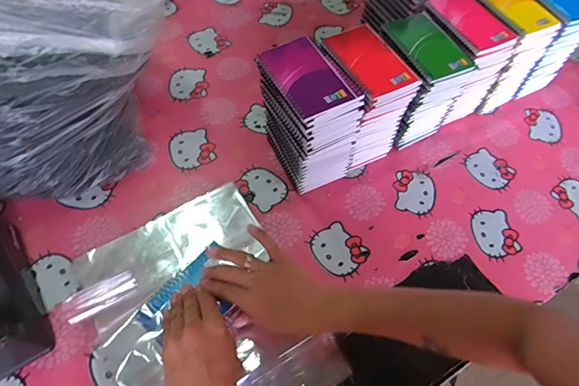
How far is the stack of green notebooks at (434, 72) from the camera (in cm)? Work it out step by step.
Endpoints: (421, 12), (421, 140)
Real span ≈ 21.5 cm
Apparent span = 140 - 12 = 128 px
Focal length ≈ 400 px
Depth = focal length × real span / apparent span = 400 × 21.5 / 128 = 67.2 cm
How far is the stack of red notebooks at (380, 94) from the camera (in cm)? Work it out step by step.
Endpoints: (353, 28), (383, 158)
Real span ≈ 21.5 cm
Apparent span = √((383 - 353)² + (158 - 28)²) = 133 px
Depth = focal length × real span / apparent span = 400 × 21.5 / 133 = 64.7 cm
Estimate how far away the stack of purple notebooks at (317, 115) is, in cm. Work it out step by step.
Endpoints: (308, 37), (308, 192)
Real span ≈ 23.6 cm
Apparent span = 192 - 37 = 155 px
Depth = focal length × real span / apparent span = 400 × 23.6 / 155 = 60.9 cm
